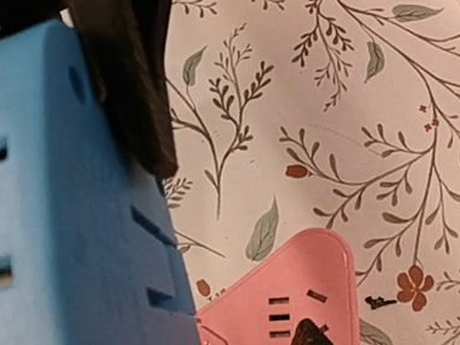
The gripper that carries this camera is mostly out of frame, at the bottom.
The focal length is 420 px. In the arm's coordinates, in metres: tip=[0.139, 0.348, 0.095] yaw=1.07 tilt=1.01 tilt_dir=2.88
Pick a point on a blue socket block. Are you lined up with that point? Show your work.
Blue socket block: at (58, 298)
Where the gripper would land if it went straight down: (188, 342)
Error right in the image ≈ 0.017 m (as if seen from straight overhead; perspective puts the point's pixel left of the landing spot)
Error up in the image ≈ 0.002 m
Image right, in the arm's axes = (cos(yaw), sin(yaw)) = (cos(1.07), sin(1.07)) = (0.480, 0.877)
Image up, in the arm's axes = (-sin(yaw), cos(yaw)) = (-0.877, 0.480)
Move = error right * image right + error up * image up = 0.017 * (0.480, 0.877) + 0.002 * (-0.877, 0.480) = (0.006, 0.016) m
New position = tip + move = (0.139, 0.348) + (0.006, 0.016) = (0.145, 0.364) m
Length of the move = sqrt(0.006^2 + 0.016^2) = 0.017 m
Lined up (within 0.02 m)? 0.017 < 0.02, so yes
